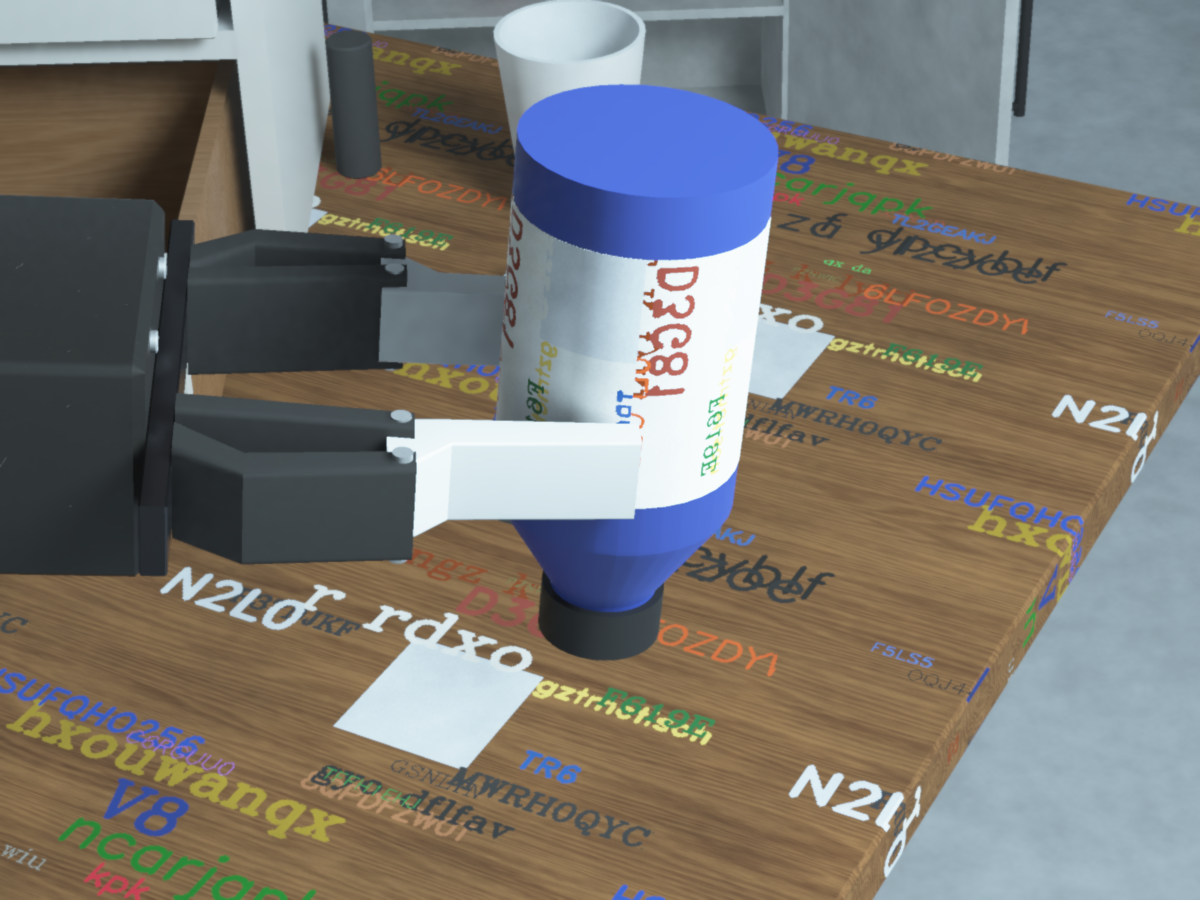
What distance separates the cylinder @ (353, 104) from the bottle @ (634, 330)? Use m.
About 0.89 m
Estimate the camera's range to the cylinder @ (353, 104). Use m.
About 1.43 m
Tell me the distance from the viewpoint to point (486, 93). Use m.
About 1.54 m
I need the actual distance from point (1044, 493) to point (18, 133), not the on-screen one. Use m.
About 0.55 m
